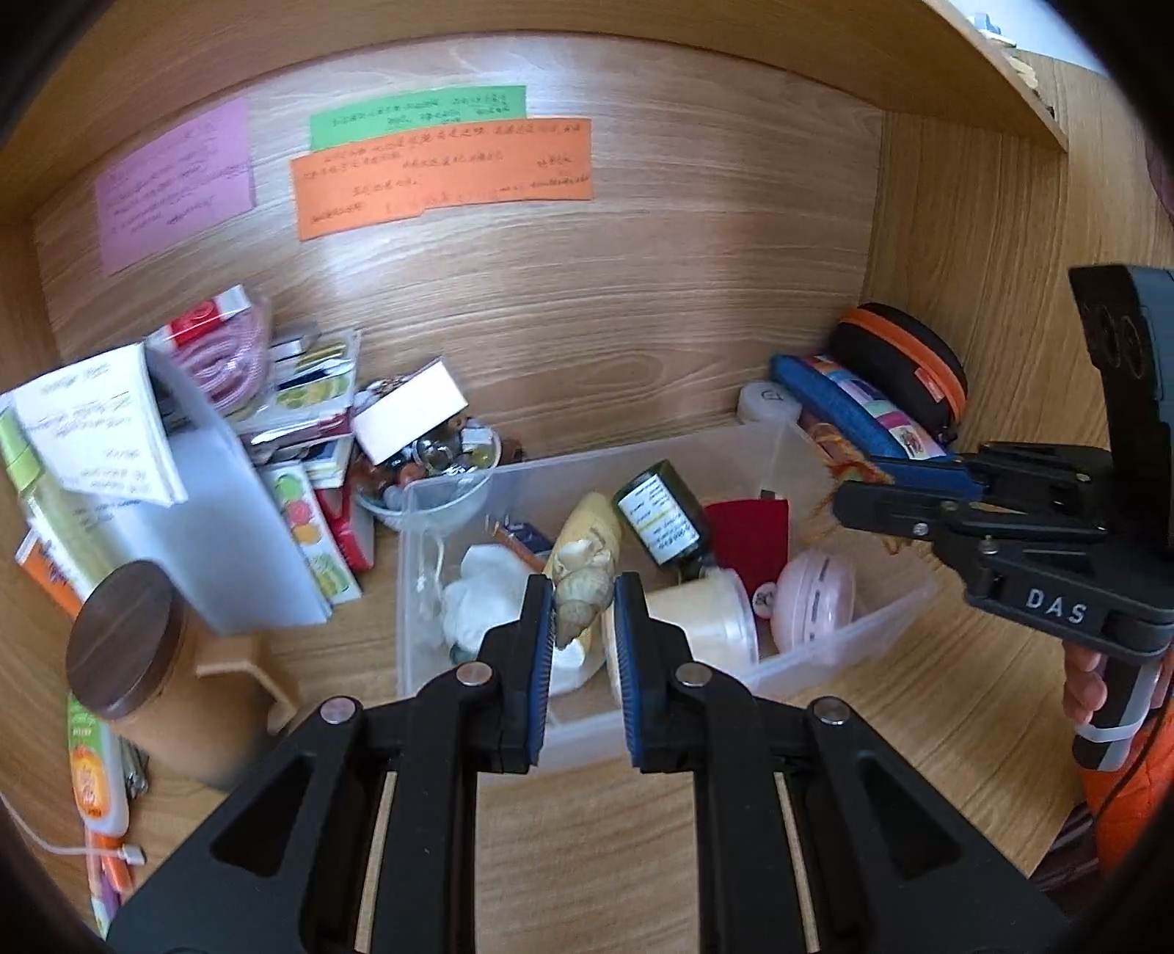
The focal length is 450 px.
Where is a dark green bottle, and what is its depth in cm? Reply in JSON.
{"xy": [663, 522], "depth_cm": 23.7}
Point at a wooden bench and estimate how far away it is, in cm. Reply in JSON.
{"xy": [918, 750], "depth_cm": 16.9}
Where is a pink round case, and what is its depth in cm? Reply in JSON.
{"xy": [813, 596], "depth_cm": 19.4}
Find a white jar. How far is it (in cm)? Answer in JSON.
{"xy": [709, 616], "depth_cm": 18.5}
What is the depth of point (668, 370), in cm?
39.4
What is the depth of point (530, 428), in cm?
37.8
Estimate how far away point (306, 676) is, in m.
0.218
